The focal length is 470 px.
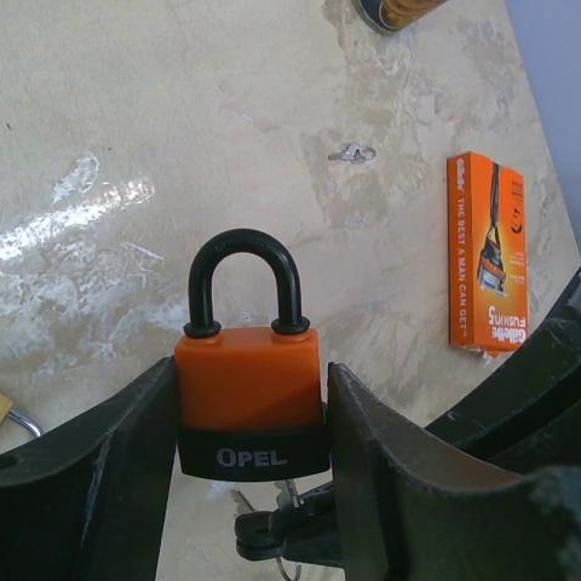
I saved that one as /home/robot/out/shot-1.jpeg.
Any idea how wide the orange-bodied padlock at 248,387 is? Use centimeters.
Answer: 4.0 cm
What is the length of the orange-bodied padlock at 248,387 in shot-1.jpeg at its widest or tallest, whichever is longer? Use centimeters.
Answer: 7.1 cm
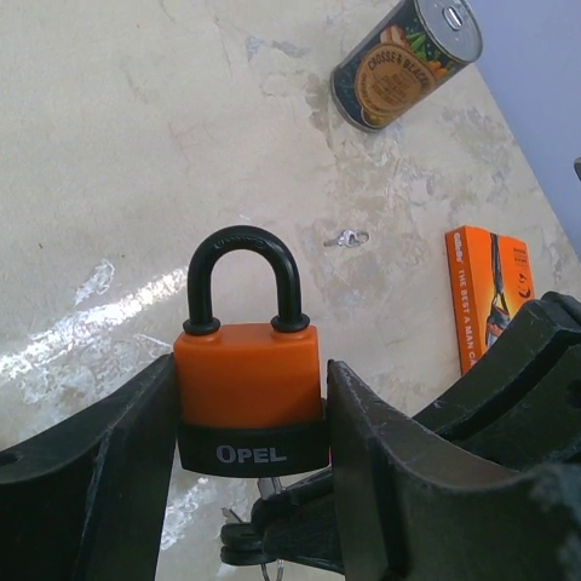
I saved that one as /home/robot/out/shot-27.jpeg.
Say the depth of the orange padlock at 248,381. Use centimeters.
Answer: 13.2 cm
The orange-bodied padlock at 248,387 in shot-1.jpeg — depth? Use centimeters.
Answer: 13.2 cm
